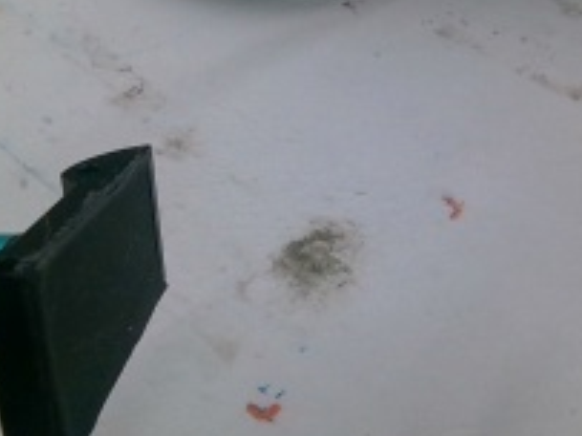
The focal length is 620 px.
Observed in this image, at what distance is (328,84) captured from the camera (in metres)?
0.267

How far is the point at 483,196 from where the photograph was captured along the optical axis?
0.225m

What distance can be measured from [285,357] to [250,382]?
0.040 ft

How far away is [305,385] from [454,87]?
154mm

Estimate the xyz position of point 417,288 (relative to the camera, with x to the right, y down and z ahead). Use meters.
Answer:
(0.041, 0.022, 0.198)

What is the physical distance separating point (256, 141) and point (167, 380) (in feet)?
0.330

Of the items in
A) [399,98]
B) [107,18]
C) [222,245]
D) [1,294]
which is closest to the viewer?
[1,294]

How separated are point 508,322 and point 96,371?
0.142 m

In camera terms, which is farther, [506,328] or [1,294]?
[506,328]

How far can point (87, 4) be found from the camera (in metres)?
0.306

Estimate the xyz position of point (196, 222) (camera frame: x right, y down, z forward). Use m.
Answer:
(-0.032, 0.001, 0.216)

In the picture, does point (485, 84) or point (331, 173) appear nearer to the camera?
point (331, 173)

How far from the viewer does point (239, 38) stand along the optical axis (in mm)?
288

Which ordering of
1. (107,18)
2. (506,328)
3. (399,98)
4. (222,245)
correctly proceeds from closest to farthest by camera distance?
(506,328) → (222,245) → (399,98) → (107,18)

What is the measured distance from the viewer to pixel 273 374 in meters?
0.179

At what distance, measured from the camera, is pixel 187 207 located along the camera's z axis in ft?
0.722

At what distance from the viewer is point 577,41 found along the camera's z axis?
29.2 centimetres

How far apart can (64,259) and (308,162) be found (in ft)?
0.545

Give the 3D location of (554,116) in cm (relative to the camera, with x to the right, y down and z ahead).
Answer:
(11.3, -4.3, 25.5)

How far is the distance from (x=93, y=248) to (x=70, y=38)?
23.4 centimetres

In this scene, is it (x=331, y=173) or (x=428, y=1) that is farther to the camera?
(x=428, y=1)

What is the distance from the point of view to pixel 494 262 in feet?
0.672

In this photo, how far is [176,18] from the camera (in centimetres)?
29.8
